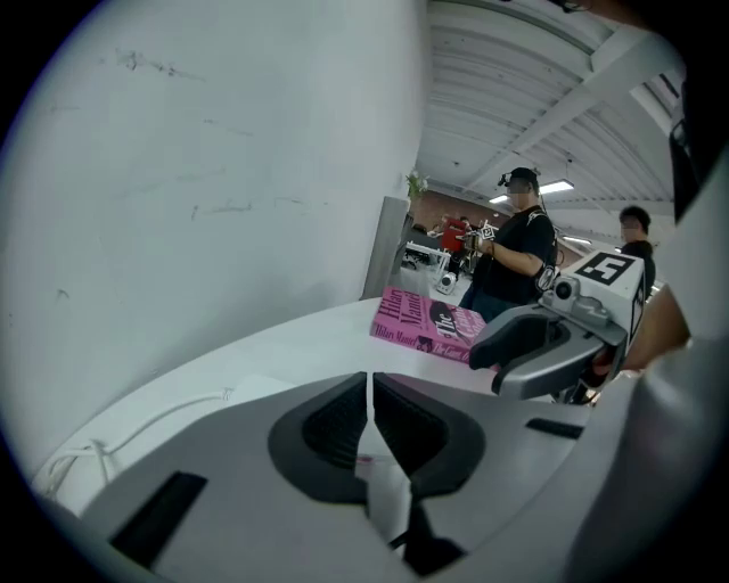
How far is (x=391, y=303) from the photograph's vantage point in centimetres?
32.9

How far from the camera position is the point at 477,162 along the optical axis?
108.24 inches

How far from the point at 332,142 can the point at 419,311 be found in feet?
1.348

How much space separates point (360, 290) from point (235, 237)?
0.855m

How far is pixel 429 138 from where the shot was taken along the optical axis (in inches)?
98.04

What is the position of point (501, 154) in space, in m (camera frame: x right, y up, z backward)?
(2.340, 2.381, -2.037)

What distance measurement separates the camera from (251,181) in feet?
0.612

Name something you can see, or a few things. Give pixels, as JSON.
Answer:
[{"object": "loose white cable", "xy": [168, 411]}]

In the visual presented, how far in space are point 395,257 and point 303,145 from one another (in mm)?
1366

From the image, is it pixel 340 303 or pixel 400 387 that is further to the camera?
pixel 340 303

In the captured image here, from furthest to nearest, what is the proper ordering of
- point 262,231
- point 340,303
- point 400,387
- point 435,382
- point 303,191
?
point 340,303, point 303,191, point 262,231, point 435,382, point 400,387

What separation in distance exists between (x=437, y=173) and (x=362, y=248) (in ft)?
16.689

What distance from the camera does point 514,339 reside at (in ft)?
0.435

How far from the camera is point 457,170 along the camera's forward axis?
356.2 cm

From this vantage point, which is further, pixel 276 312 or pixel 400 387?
pixel 276 312

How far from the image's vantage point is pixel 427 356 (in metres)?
0.258

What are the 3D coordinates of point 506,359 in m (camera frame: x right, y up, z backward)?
(0.133, -0.065, -0.131)

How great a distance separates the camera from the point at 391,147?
0.674 m
